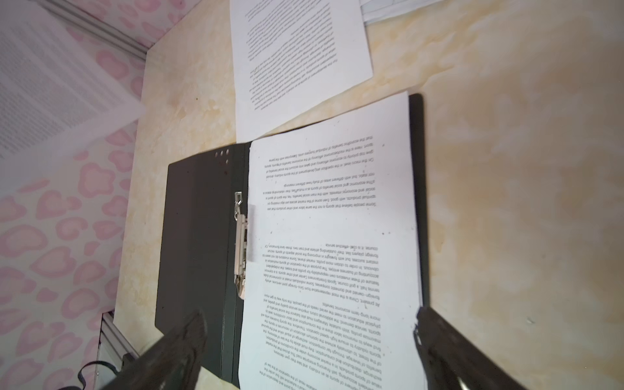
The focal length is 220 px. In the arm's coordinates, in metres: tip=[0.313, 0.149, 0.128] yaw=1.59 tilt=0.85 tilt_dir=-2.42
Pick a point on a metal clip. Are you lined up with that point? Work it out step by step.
Metal clip: at (239, 217)
Where the gripper would land if lowered straight down: (387, 275)
Offset right in the image ~ -0.171 m
Offset up in the image ~ 0.051 m
Image right, in the arm's axes = (cos(yaw), sin(yaw)) = (cos(1.59), sin(1.59)) = (-0.019, 1.000)
Image up, in the arm's axes = (-sin(yaw), cos(yaw)) = (-1.000, -0.019)
Move = offset right * image right + offset up * image up = -0.171 * (-0.019, 1.000) + 0.051 * (-1.000, -0.019) = (-0.048, -0.172) m
Goal = tip + move = (0.313, 0.149) + (-0.048, -0.172) = (0.265, -0.023) m
Length of the move = sqrt((-0.048)**2 + (-0.172)**2) = 0.179 m
Lined up (within 0.02 m)? 0.179 >= 0.02, so no
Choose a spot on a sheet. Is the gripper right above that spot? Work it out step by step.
Sheet: at (300, 46)
Where the gripper would land if lowered straight down: (387, 275)
Offset right in the image ~ -0.092 m
Offset up in the image ~ 0.248 m
Image right, in the arm's axes = (cos(yaw), sin(yaw)) = (cos(1.59), sin(1.59)) = (-0.019, 1.000)
Image up, in the arm's axes = (-sin(yaw), cos(yaw)) = (-1.000, -0.019)
Move = offset right * image right + offset up * image up = -0.092 * (-0.019, 1.000) + 0.248 * (-1.000, -0.019) = (-0.246, -0.097) m
Goal = tip + move = (0.313, 0.149) + (-0.246, -0.097) = (0.067, 0.052) m
Length of the move = sqrt((-0.246)**2 + (-0.097)**2) = 0.264 m
Lined up (within 0.02 m)? 0.264 >= 0.02, so no
